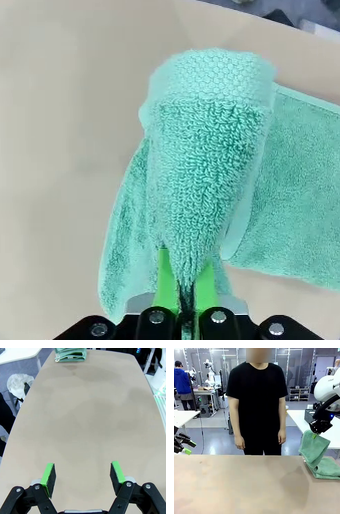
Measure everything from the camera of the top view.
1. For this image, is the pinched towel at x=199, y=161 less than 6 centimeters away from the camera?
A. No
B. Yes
A. No
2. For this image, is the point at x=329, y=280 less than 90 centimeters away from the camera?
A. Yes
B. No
A. Yes
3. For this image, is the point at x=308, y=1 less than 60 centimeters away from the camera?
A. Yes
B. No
B. No
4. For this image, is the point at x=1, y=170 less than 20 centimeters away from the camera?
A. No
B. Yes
A. No
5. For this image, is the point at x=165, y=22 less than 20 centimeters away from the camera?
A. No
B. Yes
A. No
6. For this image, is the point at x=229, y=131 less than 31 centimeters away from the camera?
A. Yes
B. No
A. Yes
